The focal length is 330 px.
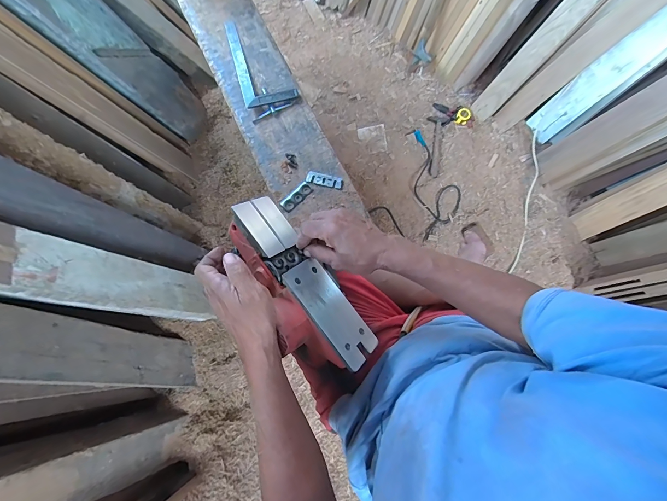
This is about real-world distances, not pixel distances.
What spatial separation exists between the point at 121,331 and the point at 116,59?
33.87 inches

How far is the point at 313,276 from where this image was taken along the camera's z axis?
0.491m

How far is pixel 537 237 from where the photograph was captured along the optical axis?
1.299 m

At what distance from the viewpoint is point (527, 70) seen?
4.015 feet

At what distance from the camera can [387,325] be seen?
580mm

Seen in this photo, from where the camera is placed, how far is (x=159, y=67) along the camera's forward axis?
46.35 inches

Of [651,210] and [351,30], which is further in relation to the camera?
[351,30]

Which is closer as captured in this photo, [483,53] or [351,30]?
[483,53]

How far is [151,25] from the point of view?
122.8cm

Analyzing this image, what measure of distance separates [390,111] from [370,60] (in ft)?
0.941

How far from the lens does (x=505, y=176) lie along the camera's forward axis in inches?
54.90

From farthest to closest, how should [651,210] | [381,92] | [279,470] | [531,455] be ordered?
[381,92] → [651,210] → [279,470] → [531,455]

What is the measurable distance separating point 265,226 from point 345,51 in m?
1.389

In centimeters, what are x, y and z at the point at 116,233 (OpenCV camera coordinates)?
(-54.7, -4.3, 83.4)

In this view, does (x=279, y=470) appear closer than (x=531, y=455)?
No

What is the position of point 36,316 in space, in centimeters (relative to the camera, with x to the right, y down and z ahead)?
(-54.9, 12.2, 61.2)

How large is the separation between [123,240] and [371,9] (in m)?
1.475

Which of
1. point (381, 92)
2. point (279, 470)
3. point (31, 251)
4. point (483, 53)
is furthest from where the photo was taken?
point (381, 92)

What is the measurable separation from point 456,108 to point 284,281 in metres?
1.326

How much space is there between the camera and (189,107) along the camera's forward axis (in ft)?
4.278

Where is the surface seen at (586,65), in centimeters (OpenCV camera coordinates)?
(84.7, -61.9, 110.8)

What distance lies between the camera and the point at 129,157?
104.8cm

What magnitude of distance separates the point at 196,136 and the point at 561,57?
4.541 ft
